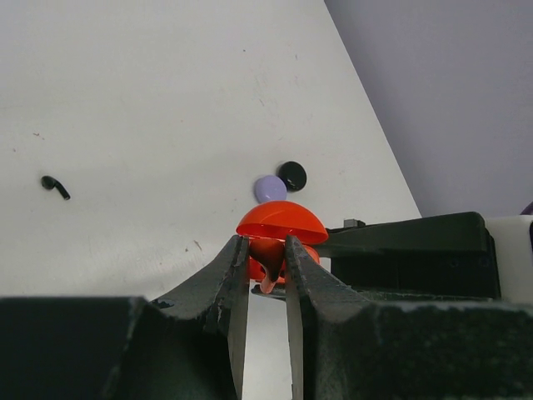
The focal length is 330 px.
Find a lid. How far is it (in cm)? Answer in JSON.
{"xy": [275, 220], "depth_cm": 15.4}
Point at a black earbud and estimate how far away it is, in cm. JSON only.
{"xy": [48, 182], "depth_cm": 33.9}
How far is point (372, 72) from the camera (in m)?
0.721
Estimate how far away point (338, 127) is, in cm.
62.2
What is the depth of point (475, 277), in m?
0.178
